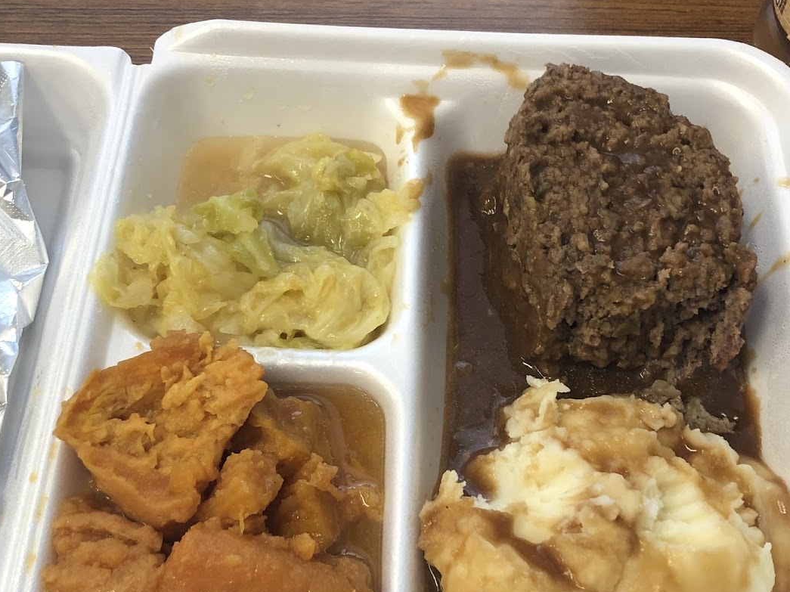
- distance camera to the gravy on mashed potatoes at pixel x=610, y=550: 24.2 centimetres
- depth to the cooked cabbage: 28.9 centimetres
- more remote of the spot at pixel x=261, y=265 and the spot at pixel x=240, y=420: The spot at pixel x=261, y=265
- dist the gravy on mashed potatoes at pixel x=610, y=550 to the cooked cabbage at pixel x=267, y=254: 12.8 centimetres
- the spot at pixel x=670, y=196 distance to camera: 27.4 centimetres
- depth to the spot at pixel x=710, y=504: 25.5 centimetres
